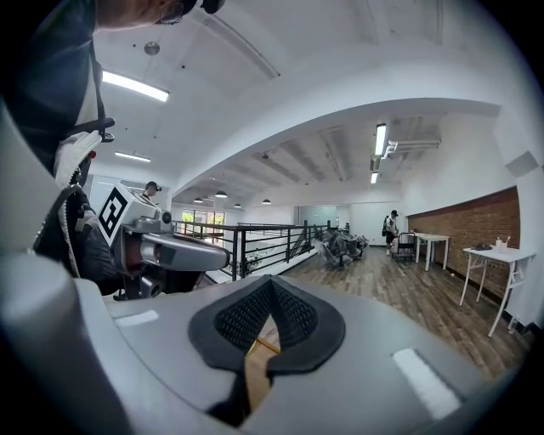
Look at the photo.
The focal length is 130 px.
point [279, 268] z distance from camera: 2.61 m
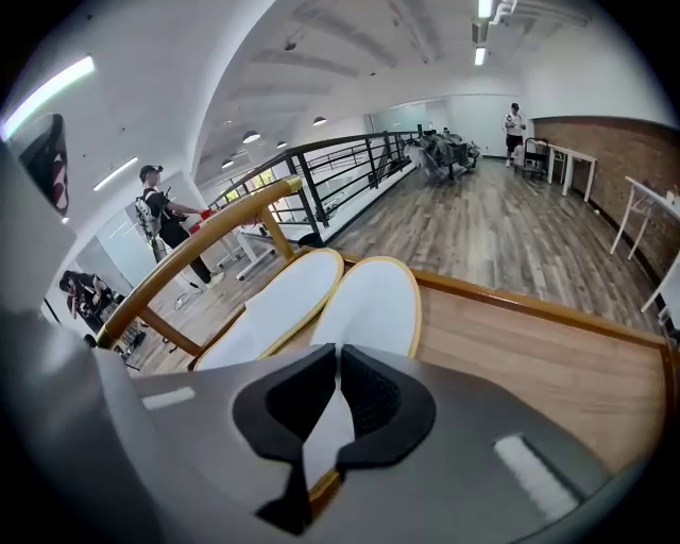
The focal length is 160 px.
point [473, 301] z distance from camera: 0.13 m
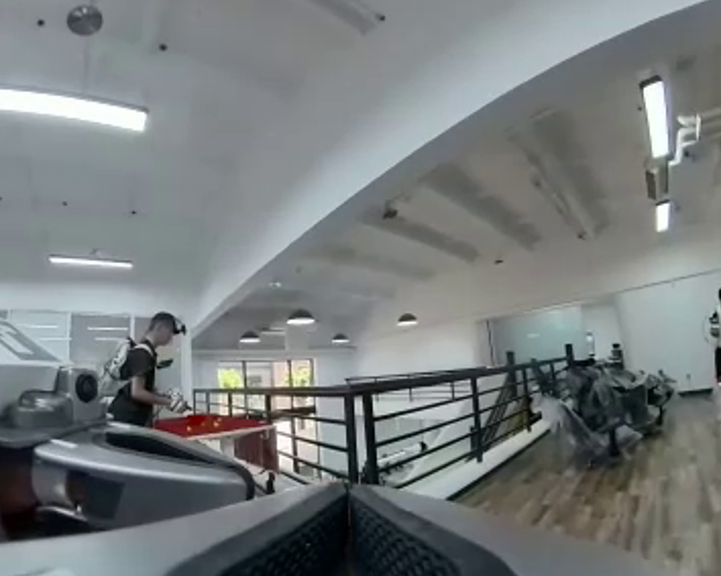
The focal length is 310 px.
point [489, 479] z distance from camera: 2.31 m
